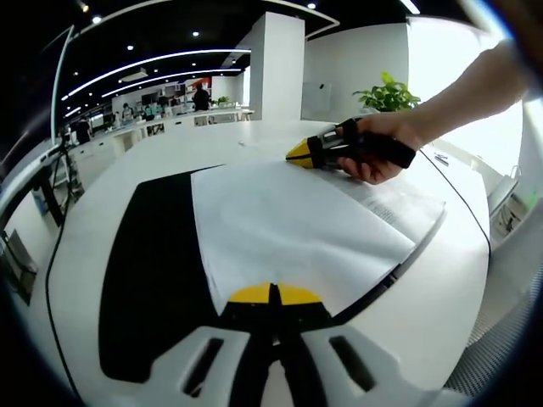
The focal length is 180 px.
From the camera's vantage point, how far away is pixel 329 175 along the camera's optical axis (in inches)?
10.90

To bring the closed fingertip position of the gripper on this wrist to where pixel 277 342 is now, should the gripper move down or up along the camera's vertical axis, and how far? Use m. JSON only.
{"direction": "down", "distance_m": 0.023}

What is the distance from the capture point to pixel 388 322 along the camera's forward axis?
0.293ft

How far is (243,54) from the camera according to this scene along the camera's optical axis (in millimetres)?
4422

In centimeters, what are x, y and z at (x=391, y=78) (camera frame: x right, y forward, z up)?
(61.9, 60.6, 65.8)

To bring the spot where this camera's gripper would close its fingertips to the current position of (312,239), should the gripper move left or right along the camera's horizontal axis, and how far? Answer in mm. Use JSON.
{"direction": "right", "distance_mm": 33}

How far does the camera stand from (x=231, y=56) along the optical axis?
447.3cm

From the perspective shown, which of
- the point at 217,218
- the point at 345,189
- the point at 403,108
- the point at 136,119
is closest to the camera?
the point at 217,218

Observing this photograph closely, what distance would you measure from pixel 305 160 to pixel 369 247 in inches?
7.55

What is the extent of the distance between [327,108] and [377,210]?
3.32 m

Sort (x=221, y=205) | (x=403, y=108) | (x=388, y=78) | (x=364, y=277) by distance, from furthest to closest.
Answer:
(x=388, y=78)
(x=403, y=108)
(x=221, y=205)
(x=364, y=277)

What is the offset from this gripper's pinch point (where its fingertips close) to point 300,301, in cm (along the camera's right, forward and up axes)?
(1.1, -2.9, 0.5)

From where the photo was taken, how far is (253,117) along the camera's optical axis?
9.271 ft

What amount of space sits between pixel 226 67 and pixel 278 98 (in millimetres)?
4579

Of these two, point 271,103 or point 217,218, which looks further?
point 271,103

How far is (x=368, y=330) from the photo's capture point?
88mm

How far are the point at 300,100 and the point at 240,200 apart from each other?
121.59 inches

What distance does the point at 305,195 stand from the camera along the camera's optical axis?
224 millimetres

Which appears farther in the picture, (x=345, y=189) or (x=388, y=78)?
(x=388, y=78)

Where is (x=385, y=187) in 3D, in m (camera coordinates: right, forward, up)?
(0.182, 0.249, 0.026)

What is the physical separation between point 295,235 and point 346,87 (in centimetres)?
327.9

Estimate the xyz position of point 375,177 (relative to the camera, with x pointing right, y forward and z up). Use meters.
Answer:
(0.157, 0.242, 0.040)

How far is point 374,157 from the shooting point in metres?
0.24

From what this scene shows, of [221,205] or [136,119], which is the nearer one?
[221,205]

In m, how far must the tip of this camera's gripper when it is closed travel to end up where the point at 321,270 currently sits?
0.04

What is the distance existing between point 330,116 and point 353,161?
10.637 feet

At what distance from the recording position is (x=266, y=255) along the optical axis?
0.15 metres
